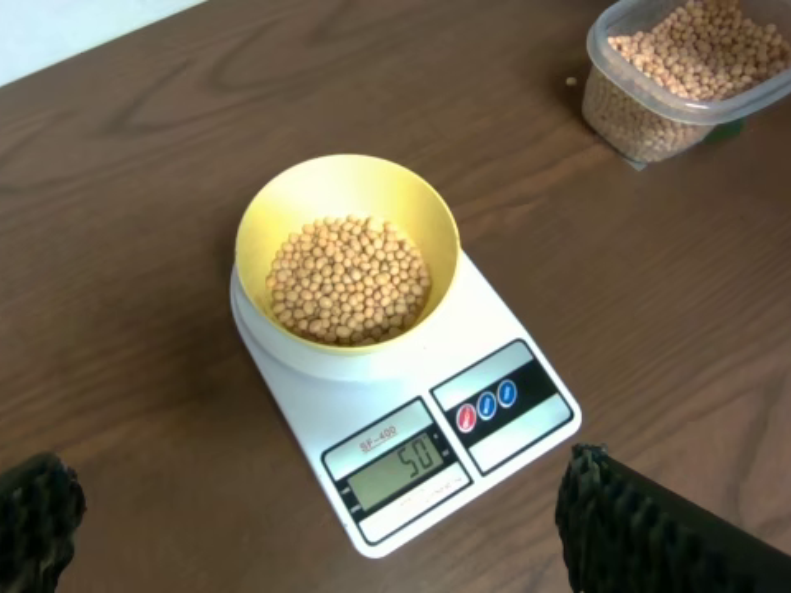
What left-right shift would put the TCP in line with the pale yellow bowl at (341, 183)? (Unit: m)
0.012 m to the right
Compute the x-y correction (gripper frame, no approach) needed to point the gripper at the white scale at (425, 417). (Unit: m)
0.060 m to the right, 0.125 m down
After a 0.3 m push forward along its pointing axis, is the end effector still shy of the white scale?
no
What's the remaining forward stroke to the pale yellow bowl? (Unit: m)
~0.248 m
